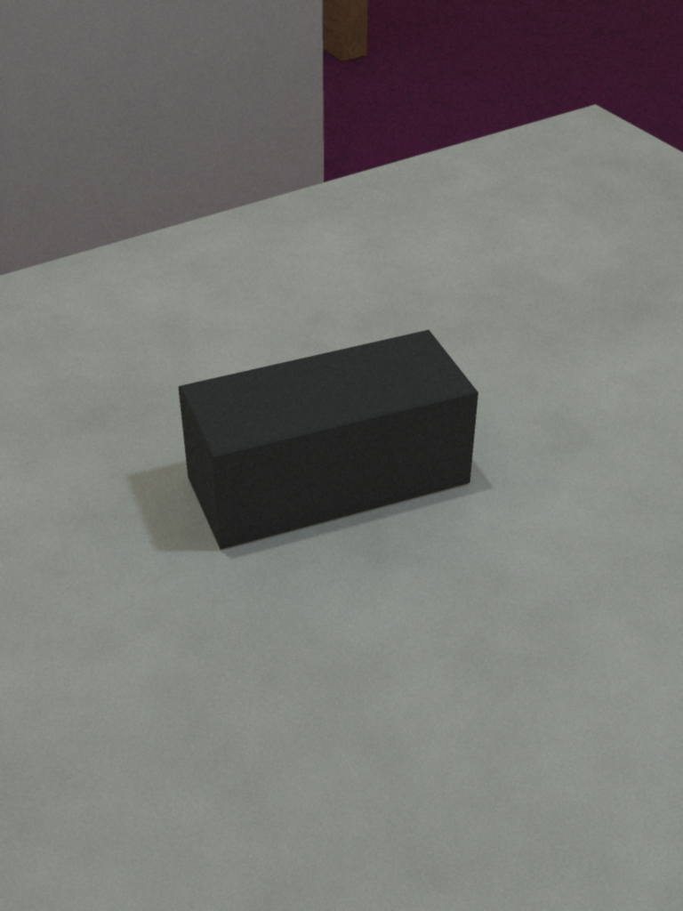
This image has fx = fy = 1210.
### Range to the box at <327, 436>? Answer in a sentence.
The z-distance from the camera to the box at <327, 436> is 44.4 cm.

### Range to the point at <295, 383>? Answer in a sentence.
The z-distance from the camera to the point at <295, 383> is 46.1 cm.

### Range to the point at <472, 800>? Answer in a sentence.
The z-distance from the camera to the point at <472, 800> is 37.6 cm.

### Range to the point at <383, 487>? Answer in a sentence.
The z-distance from the camera to the point at <383, 487> is 47.1 cm.

